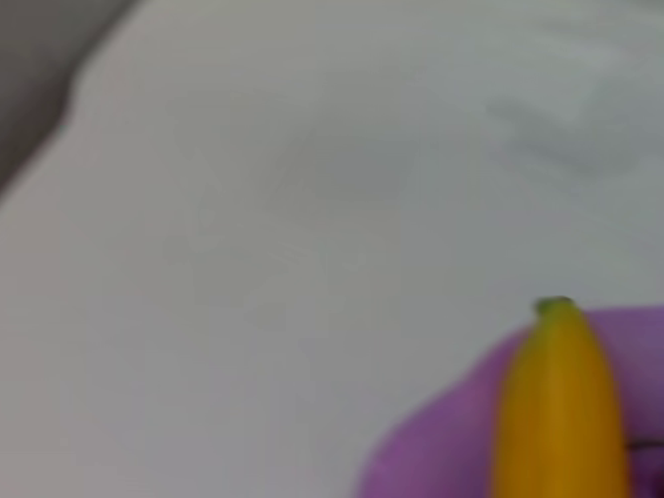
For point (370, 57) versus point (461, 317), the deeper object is point (370, 57).
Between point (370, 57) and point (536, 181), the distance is 0.127 meters.
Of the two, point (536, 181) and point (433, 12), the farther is point (433, 12).
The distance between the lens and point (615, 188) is 0.365 meters.
